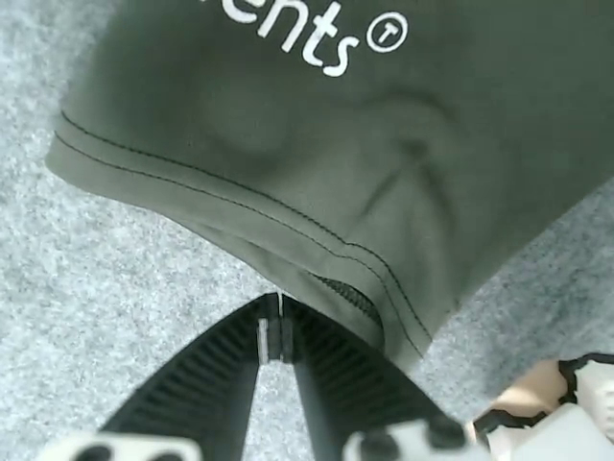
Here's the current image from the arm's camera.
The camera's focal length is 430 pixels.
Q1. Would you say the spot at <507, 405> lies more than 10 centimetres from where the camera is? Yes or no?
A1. Yes.

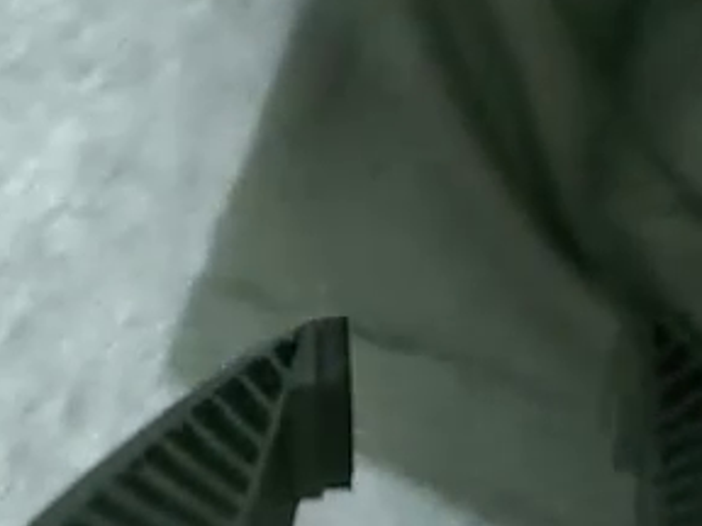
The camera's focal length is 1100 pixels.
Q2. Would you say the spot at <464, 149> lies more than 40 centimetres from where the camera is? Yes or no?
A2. No.

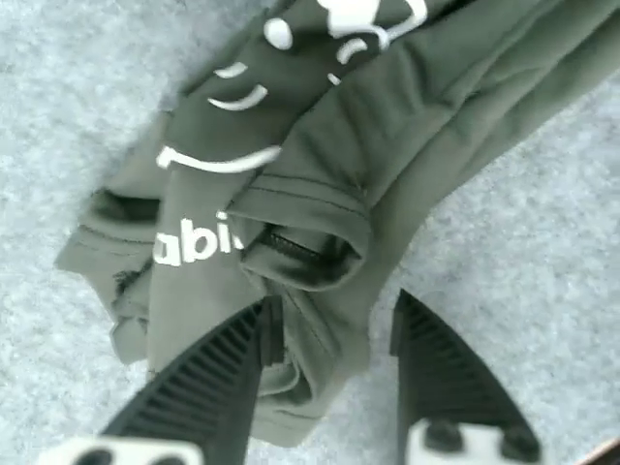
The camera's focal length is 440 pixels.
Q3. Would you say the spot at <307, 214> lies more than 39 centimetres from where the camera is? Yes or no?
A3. No.

